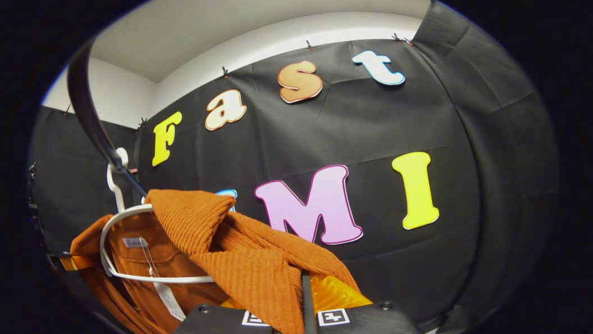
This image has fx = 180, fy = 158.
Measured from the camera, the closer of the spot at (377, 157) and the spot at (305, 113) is the spot at (377, 157).
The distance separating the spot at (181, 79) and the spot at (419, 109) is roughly 2.13 metres.
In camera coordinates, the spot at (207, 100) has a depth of 0.82 metres.
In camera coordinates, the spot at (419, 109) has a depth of 0.57 metres.
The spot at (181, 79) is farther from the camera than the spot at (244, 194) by 0.80 metres.
